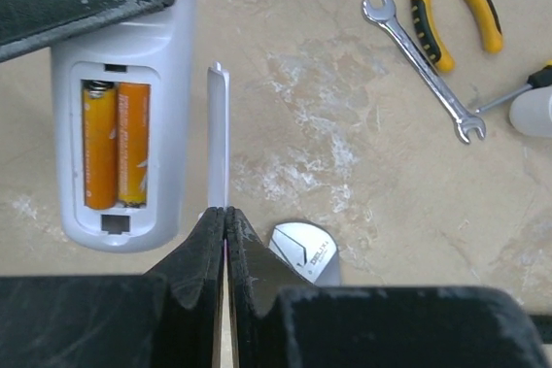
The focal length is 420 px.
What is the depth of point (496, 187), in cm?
31.5
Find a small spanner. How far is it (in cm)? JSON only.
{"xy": [379, 16], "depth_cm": 31.7}
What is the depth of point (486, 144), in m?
0.316
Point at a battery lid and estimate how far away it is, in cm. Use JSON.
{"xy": [216, 155], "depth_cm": 14.7}
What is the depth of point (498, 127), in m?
0.317
